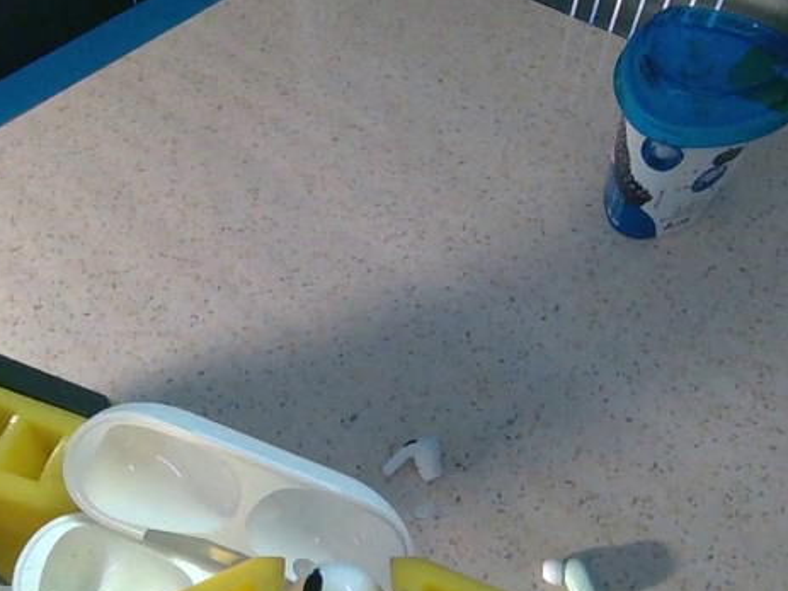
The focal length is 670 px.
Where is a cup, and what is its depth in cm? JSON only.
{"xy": [702, 120], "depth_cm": 34.2}
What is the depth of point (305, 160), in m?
0.490
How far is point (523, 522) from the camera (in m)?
0.332
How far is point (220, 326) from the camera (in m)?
0.412
